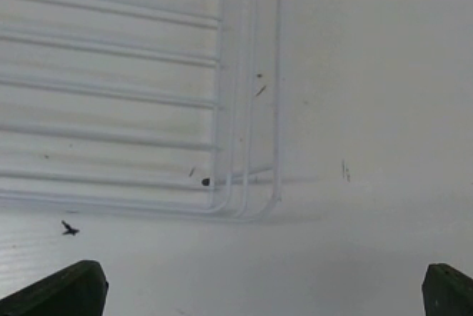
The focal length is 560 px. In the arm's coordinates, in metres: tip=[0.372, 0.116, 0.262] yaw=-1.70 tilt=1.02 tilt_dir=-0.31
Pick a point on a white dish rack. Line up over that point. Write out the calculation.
White dish rack: pixel (53, 39)
Spot straight below the gripper: (180, 273)
Offset right in the picture ≈ -0.089 m
Offset up in the picture ≈ 0.155 m
Picture right, in the arm's axes = (cos(yaw), sin(yaw)) = (cos(-1.70), sin(-1.70)) = (-0.129, -0.992)
Picture up, in the arm's axes = (-sin(yaw), cos(yaw)) = (0.992, -0.129)
Move = offset right × picture right + offset up × picture up = -0.089 × (-0.129, -0.992) + 0.155 × (0.992, -0.129) = (0.165, 0.068) m
New position = tip + move = (0.372, 0.116) + (0.165, 0.068) = (0.537, 0.184) m
Length of the move = √(0.165² + 0.068²) = 0.178 m
Lined up already (within 0.02 m)? 0.178 ≥ 0.02, so no
